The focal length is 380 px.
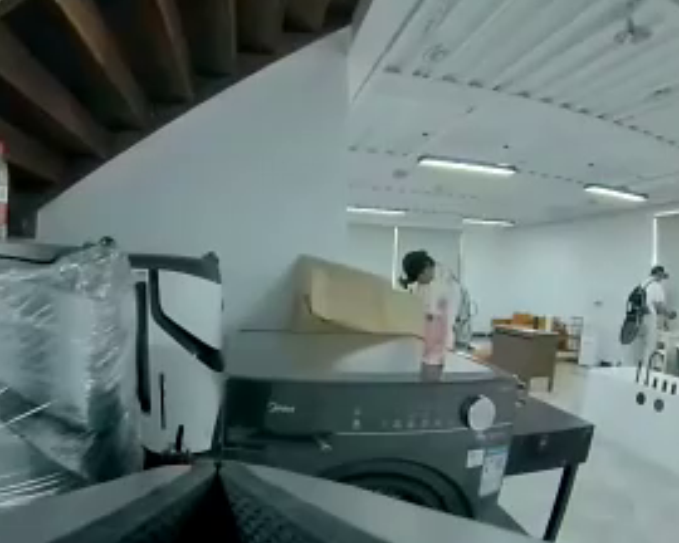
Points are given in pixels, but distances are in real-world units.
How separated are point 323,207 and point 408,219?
12.622 feet

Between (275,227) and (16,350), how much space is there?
158.5 cm

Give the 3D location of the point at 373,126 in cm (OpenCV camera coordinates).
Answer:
(39.4, -149.5, 395.2)

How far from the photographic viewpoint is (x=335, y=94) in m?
2.15

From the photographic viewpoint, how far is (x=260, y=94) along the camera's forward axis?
197.6cm

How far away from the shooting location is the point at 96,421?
2.097 feet

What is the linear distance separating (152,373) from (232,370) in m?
0.87

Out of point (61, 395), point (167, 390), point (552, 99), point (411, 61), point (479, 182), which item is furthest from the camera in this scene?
point (479, 182)

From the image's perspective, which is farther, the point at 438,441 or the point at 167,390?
the point at 167,390

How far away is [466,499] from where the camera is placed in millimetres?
732

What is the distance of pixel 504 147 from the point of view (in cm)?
436.5

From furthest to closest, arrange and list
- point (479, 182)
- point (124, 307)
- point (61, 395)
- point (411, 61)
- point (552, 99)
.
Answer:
point (479, 182), point (552, 99), point (411, 61), point (124, 307), point (61, 395)

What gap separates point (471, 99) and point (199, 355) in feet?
9.68

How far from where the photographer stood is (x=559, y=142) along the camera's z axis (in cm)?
406.0

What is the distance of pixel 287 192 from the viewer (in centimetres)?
205.7

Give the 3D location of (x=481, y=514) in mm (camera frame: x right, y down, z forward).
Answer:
(324, 498, 743)

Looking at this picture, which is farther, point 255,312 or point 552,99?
point 552,99

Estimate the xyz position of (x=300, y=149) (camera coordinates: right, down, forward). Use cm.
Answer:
(-19.6, -67.9, 207.7)

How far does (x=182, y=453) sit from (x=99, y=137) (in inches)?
60.45

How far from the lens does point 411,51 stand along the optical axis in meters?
2.56

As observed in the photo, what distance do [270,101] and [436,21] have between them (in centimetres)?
118.7

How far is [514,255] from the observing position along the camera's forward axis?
6146 millimetres

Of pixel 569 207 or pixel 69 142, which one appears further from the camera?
pixel 569 207
